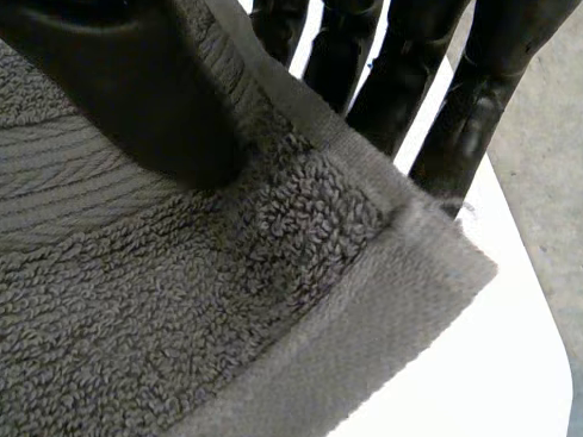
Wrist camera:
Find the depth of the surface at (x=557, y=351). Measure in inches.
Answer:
21.0 in
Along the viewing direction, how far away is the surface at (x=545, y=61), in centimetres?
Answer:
49.9 cm
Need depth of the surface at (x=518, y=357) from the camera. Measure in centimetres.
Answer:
41.8 cm
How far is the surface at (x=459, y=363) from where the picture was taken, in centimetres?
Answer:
31.7 cm
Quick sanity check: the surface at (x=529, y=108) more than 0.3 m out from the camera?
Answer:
Yes
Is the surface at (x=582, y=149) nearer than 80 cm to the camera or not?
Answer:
Yes
